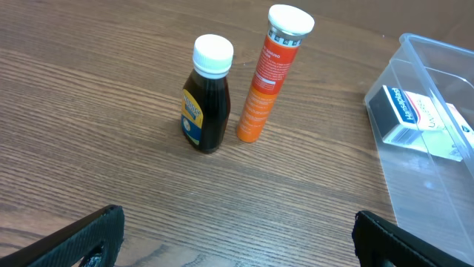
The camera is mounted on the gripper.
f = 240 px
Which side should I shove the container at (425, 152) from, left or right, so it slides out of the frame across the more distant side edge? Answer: right
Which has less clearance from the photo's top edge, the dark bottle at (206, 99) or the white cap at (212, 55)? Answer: the white cap
